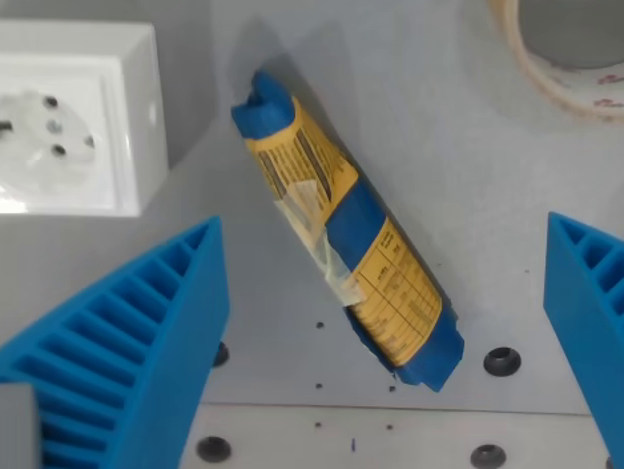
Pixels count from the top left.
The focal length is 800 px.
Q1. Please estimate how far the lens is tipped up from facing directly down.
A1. 28 deg

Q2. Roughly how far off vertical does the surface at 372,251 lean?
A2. 40 deg

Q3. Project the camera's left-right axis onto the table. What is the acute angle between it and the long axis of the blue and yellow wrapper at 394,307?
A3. 56 deg

